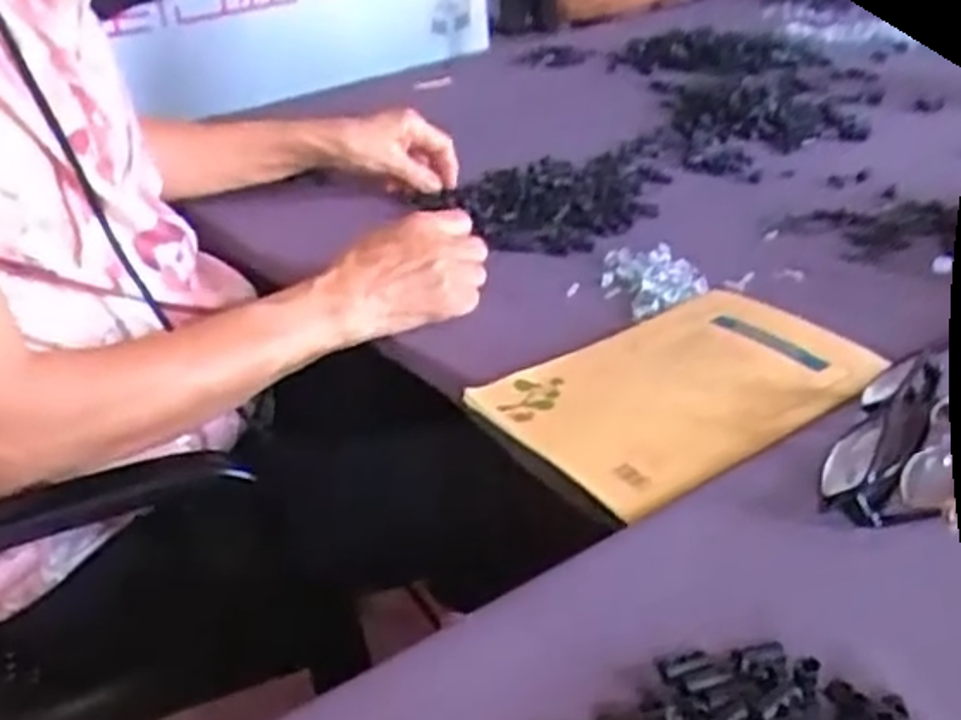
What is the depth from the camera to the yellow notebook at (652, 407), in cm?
57.7
